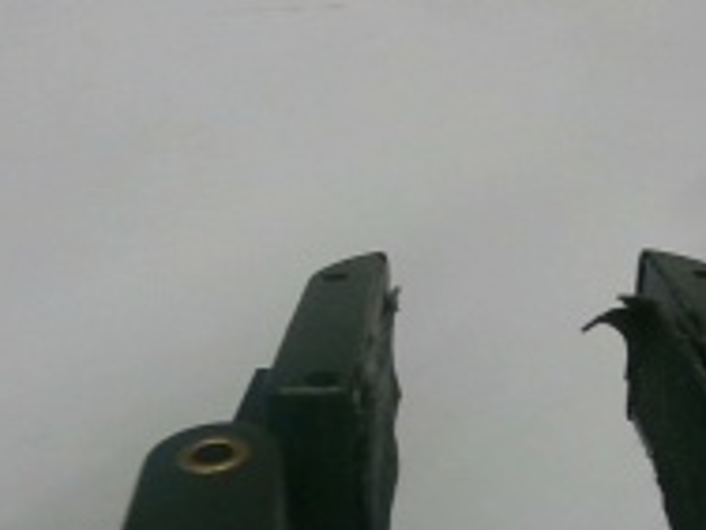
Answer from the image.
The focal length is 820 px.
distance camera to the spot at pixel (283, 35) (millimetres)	288
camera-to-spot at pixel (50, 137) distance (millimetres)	254
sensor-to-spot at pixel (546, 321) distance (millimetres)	231
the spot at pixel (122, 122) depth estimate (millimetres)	260
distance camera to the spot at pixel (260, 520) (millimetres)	66
